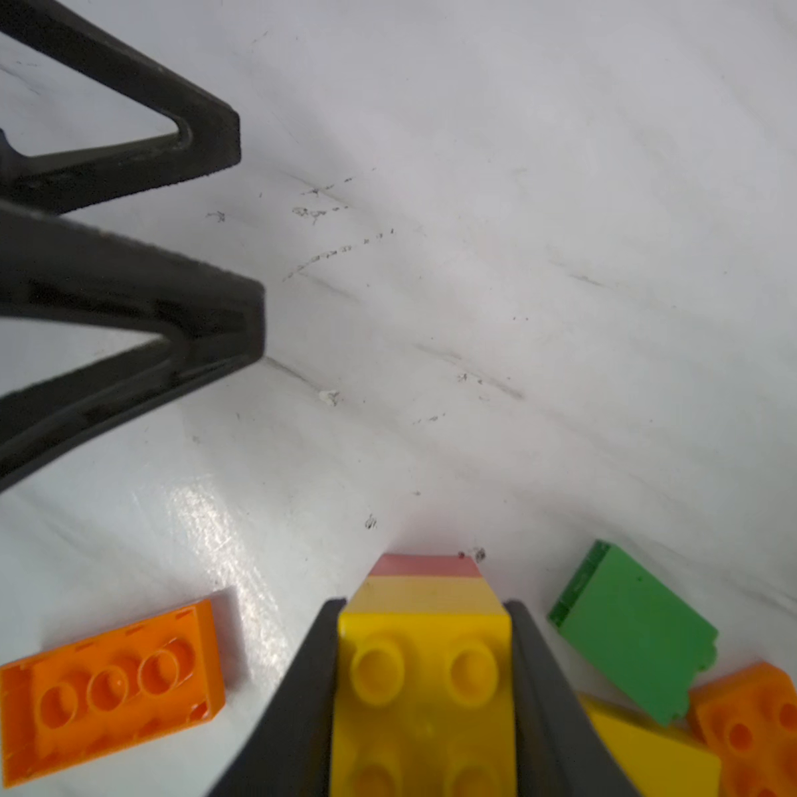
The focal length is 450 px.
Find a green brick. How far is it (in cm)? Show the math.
Pixel: (625, 621)
Endpoints: (602, 673), (671, 592)
Size in the image = √((671 - 602)² + (673 - 592)²) = 106 px
Actual size ≈ 3.1 cm
Depth = focal length × actual size / size in the image = 450 × 3.1 / 106 = 13.2 cm
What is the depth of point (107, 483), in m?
0.161
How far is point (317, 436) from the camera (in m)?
0.164
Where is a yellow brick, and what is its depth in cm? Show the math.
Pixel: (421, 728)
Endpoints: (337, 686), (511, 686)
Size in the image = 511 - 337 = 174 px
Actual size ≈ 2.9 cm
Depth = focal length × actual size / size in the image = 450 × 2.9 / 174 = 7.5 cm
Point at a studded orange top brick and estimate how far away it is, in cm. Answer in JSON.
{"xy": [749, 720], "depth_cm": 13.2}
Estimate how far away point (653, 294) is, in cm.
17.3
